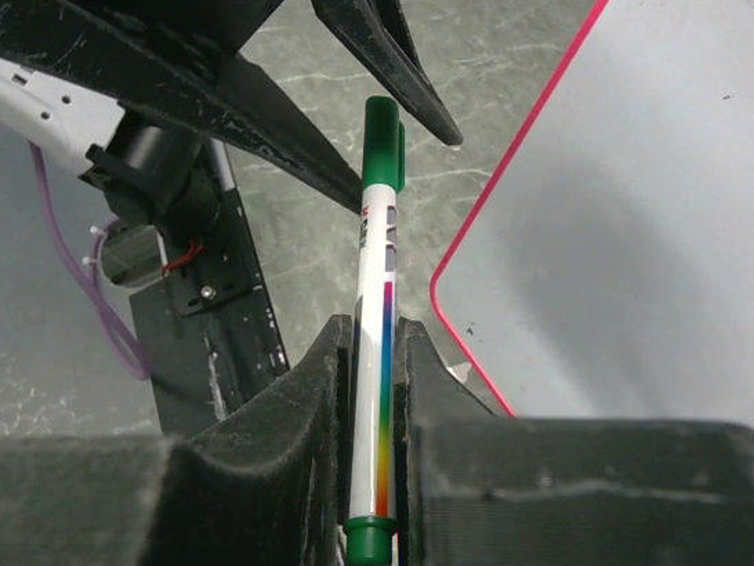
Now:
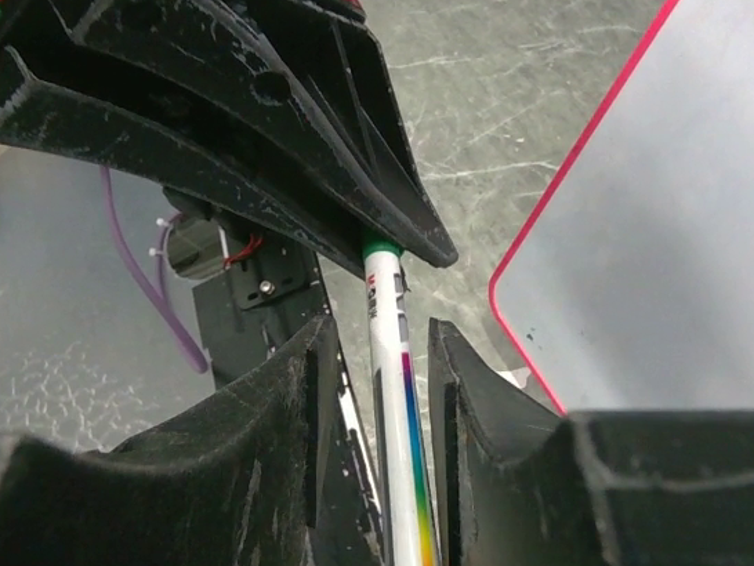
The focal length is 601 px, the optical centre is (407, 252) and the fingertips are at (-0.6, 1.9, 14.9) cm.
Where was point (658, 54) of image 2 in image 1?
[584, 59]
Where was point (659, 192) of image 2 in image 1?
[588, 185]
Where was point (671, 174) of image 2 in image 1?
[599, 167]
